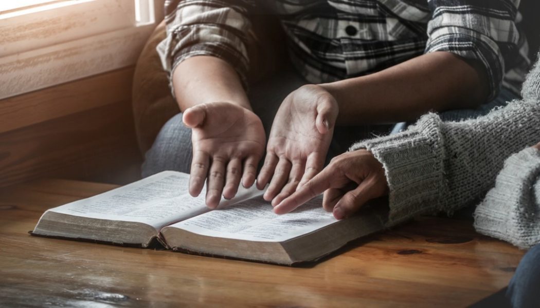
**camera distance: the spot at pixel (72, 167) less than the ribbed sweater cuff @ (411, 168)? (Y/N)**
N

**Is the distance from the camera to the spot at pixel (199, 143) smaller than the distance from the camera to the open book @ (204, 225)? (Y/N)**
N

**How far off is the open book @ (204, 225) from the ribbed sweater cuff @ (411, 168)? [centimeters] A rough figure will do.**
24

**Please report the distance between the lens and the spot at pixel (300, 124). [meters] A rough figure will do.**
1.28

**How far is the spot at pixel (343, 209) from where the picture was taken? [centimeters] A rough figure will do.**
113

